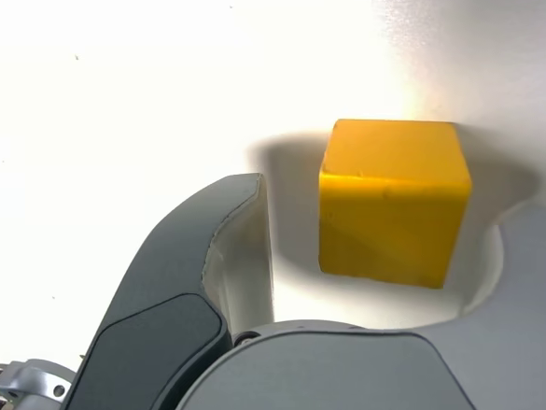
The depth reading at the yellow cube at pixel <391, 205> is 4 in.
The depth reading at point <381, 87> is 5 in.
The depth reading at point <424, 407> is 2 in.
